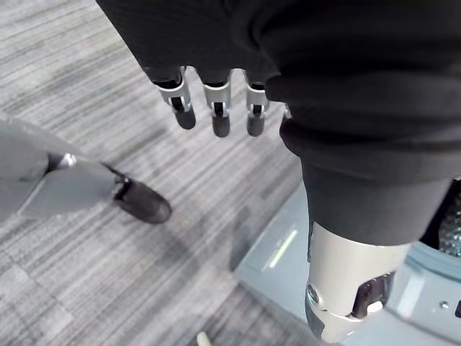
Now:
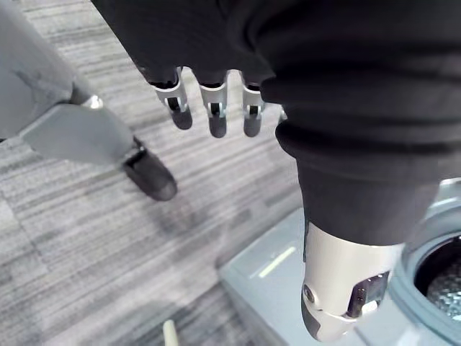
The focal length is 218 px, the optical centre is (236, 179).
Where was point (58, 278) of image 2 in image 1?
[85, 322]
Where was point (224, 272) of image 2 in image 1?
[239, 272]
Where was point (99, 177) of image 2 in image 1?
[96, 218]
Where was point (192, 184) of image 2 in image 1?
[185, 199]
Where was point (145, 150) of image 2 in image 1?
[129, 180]
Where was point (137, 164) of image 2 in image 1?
[126, 196]
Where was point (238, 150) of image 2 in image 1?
[221, 153]
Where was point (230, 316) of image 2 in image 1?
[258, 312]
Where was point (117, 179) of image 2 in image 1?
[113, 214]
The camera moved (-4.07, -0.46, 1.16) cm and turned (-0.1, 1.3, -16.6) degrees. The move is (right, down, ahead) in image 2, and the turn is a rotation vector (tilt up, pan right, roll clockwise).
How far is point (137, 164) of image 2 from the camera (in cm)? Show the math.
In image 1: (126, 196)
Lens distortion: small
With the camera's turn undone = (126, 196) rotated by (0.1, -1.3, 16.6) degrees = (120, 163)
Parallax in x = 120 − 137 = -17 px
Pixels from centre = 120 − 236 = -116 px
Depth = (focal length × move right − pixels from centre × move ahead) ÷ parallax = (218 × (-4.07) − (-116) × 1.16) ÷ (-17) = (-887.26 − (-134.56)) ÷ (-17) = -752.7 ÷ (-17) = 44.3 cm
